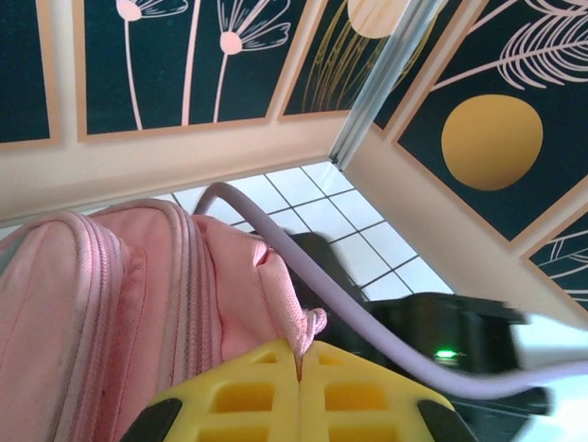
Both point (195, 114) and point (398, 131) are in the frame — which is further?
point (398, 131)

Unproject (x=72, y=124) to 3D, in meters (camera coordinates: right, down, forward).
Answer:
(-0.282, -0.123, 0.470)

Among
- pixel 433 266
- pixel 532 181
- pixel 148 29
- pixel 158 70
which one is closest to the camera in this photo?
pixel 148 29

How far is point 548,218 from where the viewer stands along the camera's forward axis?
65.3cm

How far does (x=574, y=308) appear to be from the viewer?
2.146ft

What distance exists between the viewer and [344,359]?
8.0cm

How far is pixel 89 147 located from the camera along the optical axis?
50.9cm

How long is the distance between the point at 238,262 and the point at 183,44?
0.454 metres

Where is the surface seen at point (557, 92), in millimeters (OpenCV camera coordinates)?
(423, -206, 600)

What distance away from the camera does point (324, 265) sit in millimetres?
178

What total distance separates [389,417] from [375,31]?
767mm

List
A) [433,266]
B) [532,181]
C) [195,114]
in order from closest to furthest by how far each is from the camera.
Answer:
[195,114], [532,181], [433,266]

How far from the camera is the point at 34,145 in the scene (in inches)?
18.08

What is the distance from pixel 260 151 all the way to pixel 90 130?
1.093 feet

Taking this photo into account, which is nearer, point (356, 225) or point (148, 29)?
point (148, 29)

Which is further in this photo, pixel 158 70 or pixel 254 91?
pixel 254 91

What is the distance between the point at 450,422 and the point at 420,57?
2.652ft

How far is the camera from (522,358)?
18.2 cm

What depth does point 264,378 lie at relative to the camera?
0.071 metres

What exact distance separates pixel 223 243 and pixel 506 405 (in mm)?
149

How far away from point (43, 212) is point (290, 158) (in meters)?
0.479

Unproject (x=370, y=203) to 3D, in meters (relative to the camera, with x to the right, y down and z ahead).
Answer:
(0.166, -0.037, 0.822)

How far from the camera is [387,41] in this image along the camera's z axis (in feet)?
2.444
